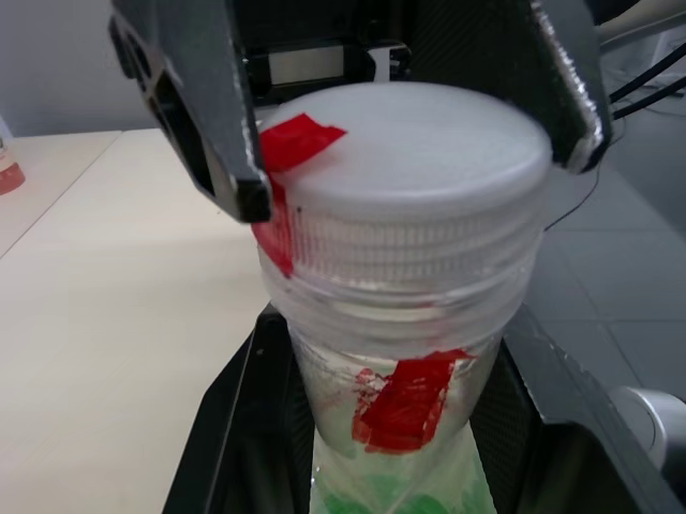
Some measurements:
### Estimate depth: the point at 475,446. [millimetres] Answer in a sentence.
Along the camera's viewing axis, the point at 475,446 is 73 millimeters out.

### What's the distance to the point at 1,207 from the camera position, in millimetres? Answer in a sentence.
The distance from the camera to the point at 1,207 is 434 millimeters.

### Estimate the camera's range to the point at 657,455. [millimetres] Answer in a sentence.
The estimated depth of the point at 657,455 from the camera is 267 millimeters.

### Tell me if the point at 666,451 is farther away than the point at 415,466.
Yes.

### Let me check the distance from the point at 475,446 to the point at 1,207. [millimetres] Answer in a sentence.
The vector from the point at 475,446 to the point at 1,207 has a length of 531 millimeters.

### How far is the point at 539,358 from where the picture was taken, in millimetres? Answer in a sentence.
The distance between the lens and the point at 539,358 is 61 millimeters.

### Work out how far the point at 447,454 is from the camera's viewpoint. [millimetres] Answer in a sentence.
The scene depth at the point at 447,454 is 69 millimeters.

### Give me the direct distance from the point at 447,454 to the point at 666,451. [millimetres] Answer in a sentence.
The direct distance between the point at 447,454 and the point at 666,451 works out to 288 millimeters.

